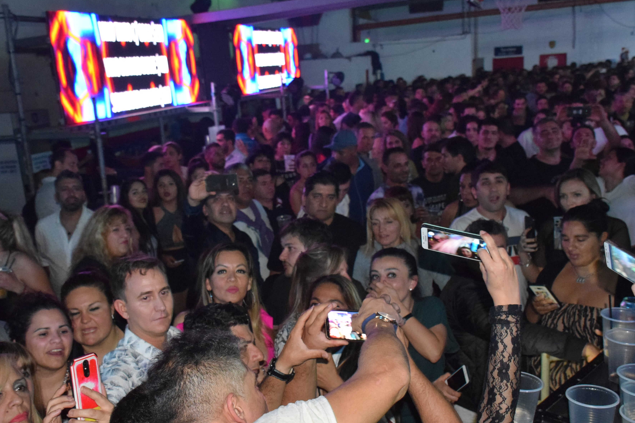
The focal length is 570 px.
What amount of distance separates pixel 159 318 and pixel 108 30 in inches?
209

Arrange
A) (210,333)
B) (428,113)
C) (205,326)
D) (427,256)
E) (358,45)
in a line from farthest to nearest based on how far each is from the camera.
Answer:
1. (358,45)
2. (428,113)
3. (427,256)
4. (205,326)
5. (210,333)

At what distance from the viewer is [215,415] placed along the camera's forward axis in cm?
132

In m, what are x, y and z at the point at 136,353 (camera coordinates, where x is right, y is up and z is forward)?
(-0.75, -0.58, 2.28)

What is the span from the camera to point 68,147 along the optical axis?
576 cm

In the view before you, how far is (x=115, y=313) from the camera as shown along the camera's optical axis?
127 inches

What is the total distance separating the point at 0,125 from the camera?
6.19m

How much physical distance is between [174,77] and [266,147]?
263 cm

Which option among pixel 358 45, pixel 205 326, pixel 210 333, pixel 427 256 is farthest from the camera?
pixel 358 45

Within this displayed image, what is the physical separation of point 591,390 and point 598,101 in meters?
8.57

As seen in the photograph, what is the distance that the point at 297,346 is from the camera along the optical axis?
1772mm

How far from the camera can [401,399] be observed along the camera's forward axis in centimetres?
235

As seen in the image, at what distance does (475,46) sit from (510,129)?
16.8 metres

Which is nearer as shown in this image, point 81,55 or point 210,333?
point 210,333

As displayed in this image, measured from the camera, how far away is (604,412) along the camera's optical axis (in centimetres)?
160

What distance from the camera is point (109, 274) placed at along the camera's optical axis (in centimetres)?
322

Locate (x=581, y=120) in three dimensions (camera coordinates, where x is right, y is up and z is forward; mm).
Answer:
(3094, 1064, 6985)

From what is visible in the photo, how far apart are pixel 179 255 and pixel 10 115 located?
322 centimetres

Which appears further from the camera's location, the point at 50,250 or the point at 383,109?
the point at 383,109

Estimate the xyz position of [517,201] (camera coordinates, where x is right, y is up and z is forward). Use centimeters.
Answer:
(164, 8, 481)

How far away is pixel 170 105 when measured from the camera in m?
7.94

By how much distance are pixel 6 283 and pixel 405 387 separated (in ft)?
8.73

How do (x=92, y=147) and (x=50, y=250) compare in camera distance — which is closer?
(x=50, y=250)
